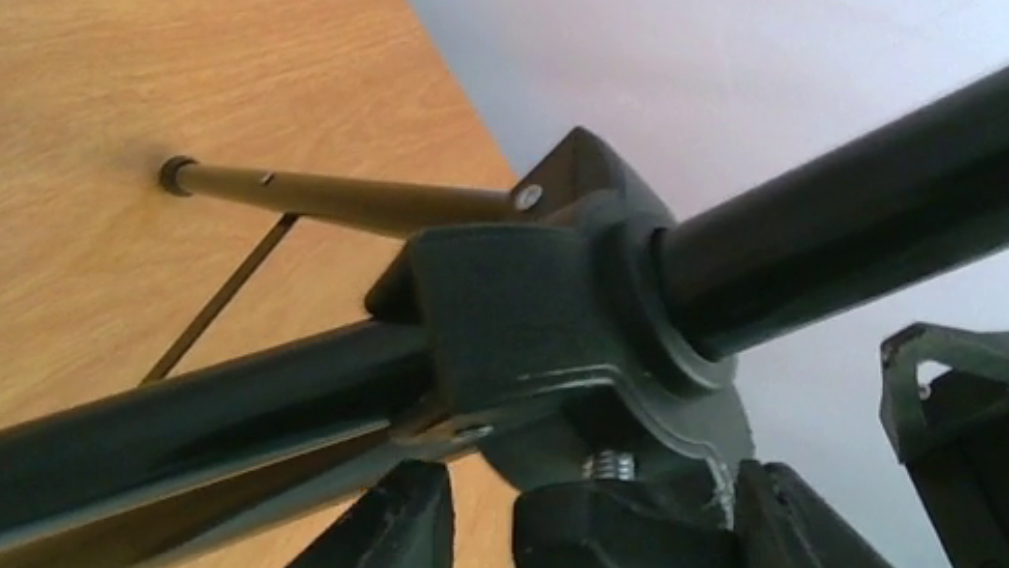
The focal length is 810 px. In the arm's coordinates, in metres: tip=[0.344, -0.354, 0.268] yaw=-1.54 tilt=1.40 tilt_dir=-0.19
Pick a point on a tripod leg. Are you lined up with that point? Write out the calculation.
Tripod leg: at (181, 179)
Spot straight below the gripper: below the image
Gap right in the image ~ -0.003 m
Gap up in the image ~ 0.231 m
Image right, in the arm's axes = (cos(yaw), sin(yaw)) = (cos(-1.54), sin(-1.54)) = (0.031, -1.000)
Image up, in the arm's axes = (-sin(yaw), cos(yaw)) = (1.000, 0.031)
Move = gap right * image right + gap up * image up = -0.003 * (0.031, -1.000) + 0.231 * (1.000, 0.031) = (0.231, 0.010) m
Target = tip + move = (0.344, -0.354) + (0.231, 0.010) = (0.575, -0.344) m
Length of the move = sqrt(0.231**2 + 0.010**2) = 0.231 m
Lined up (within 0.02 m)? 0.231 >= 0.02, so no
